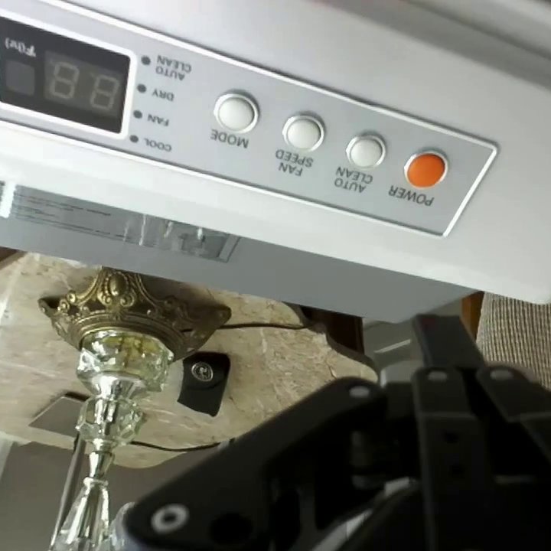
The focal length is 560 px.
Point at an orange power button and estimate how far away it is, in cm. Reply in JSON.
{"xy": [426, 170], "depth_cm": 22.5}
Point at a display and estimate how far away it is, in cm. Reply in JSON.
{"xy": [66, 76], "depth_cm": 18.7}
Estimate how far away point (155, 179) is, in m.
0.217
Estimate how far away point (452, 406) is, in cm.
11.5
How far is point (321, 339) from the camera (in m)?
0.823
